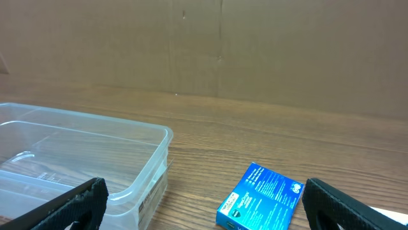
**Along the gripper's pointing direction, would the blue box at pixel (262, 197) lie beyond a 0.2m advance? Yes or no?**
no

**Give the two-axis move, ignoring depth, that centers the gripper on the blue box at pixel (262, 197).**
0.080m right, then 0.145m down

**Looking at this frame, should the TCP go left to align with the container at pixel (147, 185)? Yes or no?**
yes

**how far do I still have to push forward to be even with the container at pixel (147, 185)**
about 0.104m

